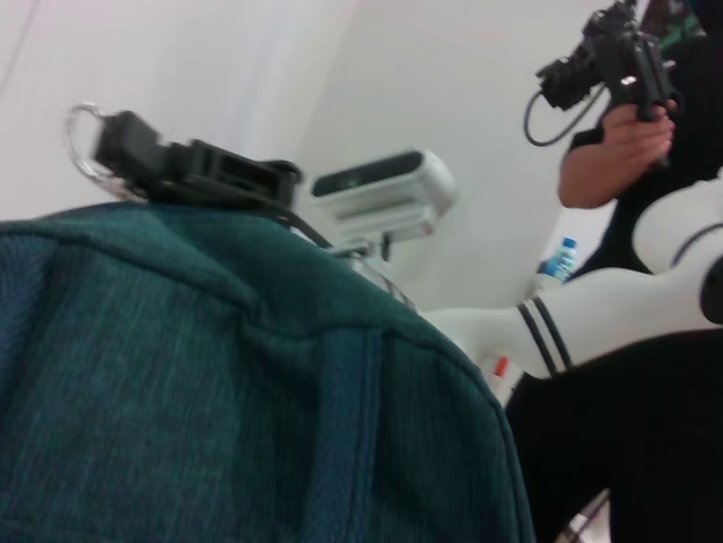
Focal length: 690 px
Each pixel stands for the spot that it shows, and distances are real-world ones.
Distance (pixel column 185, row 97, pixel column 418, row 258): 79.7 cm
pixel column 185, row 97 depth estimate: 95.7 cm
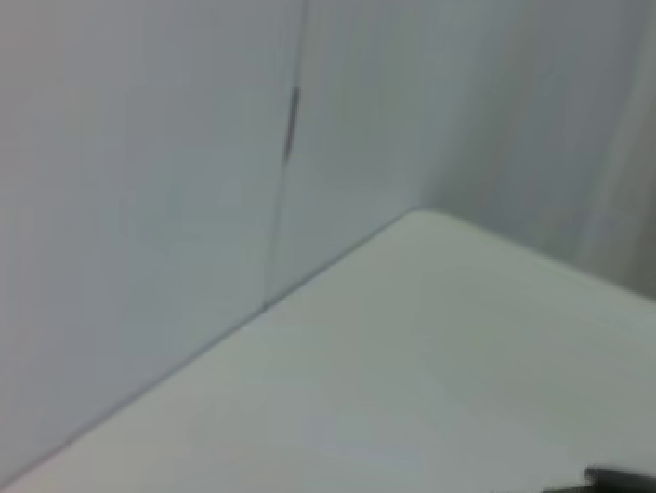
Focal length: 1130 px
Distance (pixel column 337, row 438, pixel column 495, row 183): 42.2 cm
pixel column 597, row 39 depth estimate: 104.8 cm
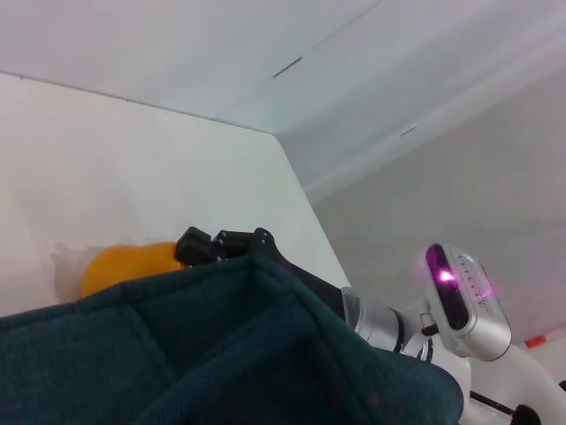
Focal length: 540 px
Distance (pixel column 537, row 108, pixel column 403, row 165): 37.0 cm
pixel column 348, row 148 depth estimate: 122.0 cm
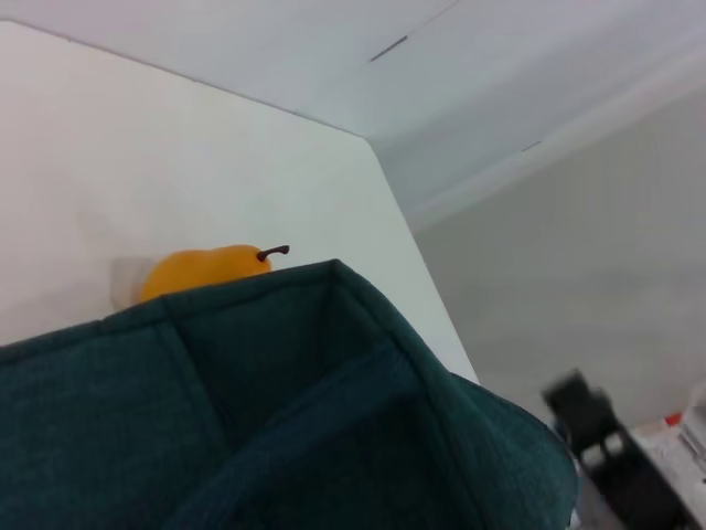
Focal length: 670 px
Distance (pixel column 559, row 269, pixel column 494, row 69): 83.5 cm
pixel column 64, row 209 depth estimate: 39.1 cm
